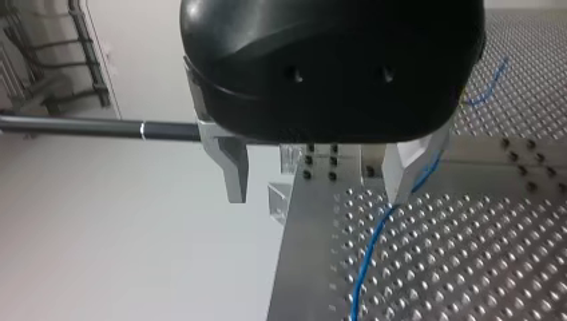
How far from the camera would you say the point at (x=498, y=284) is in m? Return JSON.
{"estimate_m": 0.33}
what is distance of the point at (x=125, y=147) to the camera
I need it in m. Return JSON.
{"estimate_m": 1.86}
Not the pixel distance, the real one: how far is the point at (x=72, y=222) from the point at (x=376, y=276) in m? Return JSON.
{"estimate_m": 1.38}
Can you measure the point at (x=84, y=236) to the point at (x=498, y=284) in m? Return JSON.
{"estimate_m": 1.36}
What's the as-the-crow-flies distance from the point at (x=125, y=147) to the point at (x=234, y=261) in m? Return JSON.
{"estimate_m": 0.91}
